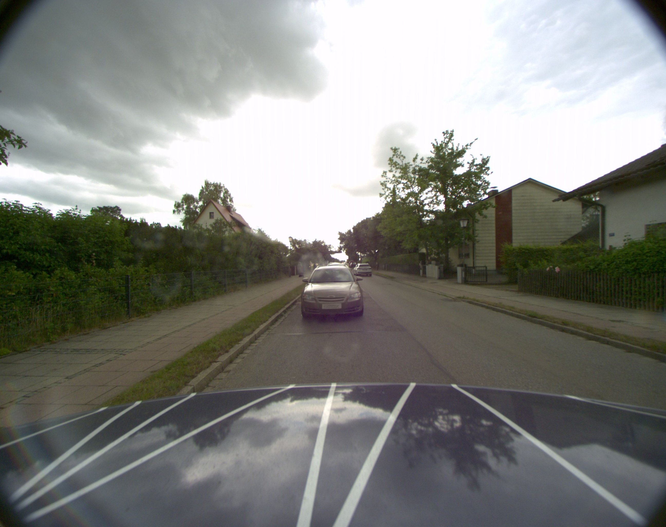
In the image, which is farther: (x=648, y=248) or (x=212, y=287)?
(x=212, y=287)

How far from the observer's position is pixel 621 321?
227 inches

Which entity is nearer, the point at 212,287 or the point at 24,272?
the point at 24,272

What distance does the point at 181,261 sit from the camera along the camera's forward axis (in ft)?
27.7

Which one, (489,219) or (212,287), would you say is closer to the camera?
(212,287)

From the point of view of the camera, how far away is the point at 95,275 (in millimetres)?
5854

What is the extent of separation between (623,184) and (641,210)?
130 centimetres

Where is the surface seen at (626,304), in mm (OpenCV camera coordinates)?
(8063, 1063, 6465)

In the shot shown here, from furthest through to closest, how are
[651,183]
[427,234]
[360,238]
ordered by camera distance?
[360,238] → [427,234] → [651,183]

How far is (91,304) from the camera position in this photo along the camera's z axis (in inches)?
207

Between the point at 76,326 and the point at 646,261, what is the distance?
1339 centimetres

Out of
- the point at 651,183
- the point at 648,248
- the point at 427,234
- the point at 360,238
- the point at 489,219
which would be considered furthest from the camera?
the point at 360,238

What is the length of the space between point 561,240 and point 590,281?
61.2ft

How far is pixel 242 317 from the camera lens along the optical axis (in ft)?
22.9

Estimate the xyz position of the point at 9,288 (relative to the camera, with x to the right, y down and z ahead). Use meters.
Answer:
(-5.61, 0.38, 4.04)

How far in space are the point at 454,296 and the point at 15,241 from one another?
13.8 meters

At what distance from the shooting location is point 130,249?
8008 mm

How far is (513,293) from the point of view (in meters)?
10.7

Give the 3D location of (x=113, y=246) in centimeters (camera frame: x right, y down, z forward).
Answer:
(-634, -56, 672)

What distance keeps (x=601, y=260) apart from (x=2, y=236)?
598 inches

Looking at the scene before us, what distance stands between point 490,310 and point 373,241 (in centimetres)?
4024

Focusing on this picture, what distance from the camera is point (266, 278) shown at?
16982mm

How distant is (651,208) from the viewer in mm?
9327
